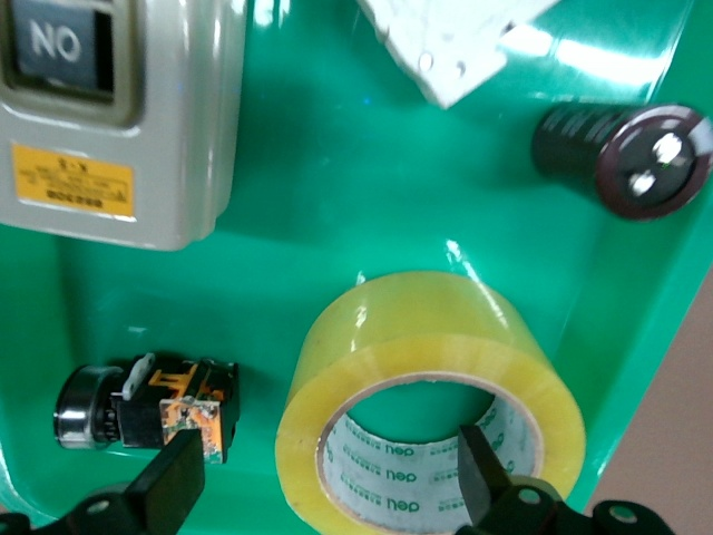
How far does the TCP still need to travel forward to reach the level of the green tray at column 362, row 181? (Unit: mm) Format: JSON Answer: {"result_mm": 6}
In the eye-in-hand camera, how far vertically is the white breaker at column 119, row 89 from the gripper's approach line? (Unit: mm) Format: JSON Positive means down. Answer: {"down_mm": -111}
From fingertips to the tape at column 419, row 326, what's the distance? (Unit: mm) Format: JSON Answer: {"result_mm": 59}
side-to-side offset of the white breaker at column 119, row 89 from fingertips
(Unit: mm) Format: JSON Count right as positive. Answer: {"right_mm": -48}
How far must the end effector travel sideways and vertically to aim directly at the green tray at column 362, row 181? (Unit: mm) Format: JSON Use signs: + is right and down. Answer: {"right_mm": 11, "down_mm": -96}
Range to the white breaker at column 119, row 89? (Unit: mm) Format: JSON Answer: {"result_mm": 103}
